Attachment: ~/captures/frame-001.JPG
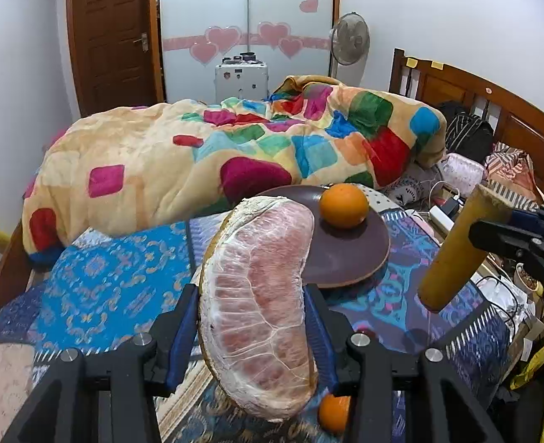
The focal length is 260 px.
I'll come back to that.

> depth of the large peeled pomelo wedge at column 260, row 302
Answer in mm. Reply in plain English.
The depth of the large peeled pomelo wedge at column 260, row 302 is 106 mm.
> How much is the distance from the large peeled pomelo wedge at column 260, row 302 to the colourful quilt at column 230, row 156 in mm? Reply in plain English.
A string stretched from the large peeled pomelo wedge at column 260, row 302 to the colourful quilt at column 230, row 156 would measure 442 mm.
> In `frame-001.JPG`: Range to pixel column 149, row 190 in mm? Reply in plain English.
The camera is separated from pixel column 149, row 190 by 486 mm.
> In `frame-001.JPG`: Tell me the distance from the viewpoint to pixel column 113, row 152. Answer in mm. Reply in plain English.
In camera coordinates, pixel column 113, row 152 has a depth of 543 mm.
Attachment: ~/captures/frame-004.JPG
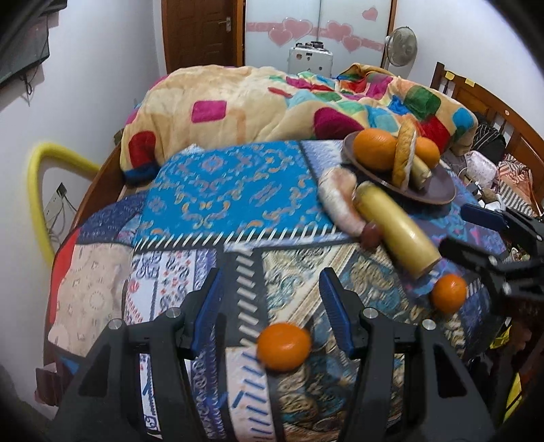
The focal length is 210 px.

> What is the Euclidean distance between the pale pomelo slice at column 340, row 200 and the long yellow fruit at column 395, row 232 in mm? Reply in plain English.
The pale pomelo slice at column 340, row 200 and the long yellow fruit at column 395, row 232 are 62 mm apart.
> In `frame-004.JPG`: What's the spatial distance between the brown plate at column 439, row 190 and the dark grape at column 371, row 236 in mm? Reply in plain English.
A string stretched from the brown plate at column 439, row 190 to the dark grape at column 371, row 236 would measure 182 mm.
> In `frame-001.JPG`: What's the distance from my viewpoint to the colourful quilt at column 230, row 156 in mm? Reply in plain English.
The colourful quilt at column 230, row 156 sits 508 mm from the camera.
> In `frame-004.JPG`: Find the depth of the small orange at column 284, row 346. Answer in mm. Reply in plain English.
The distance between the lens and the small orange at column 284, row 346 is 107 mm.
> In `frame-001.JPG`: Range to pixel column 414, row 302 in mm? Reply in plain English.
Pixel column 414, row 302 has a depth from the camera of 244 mm.
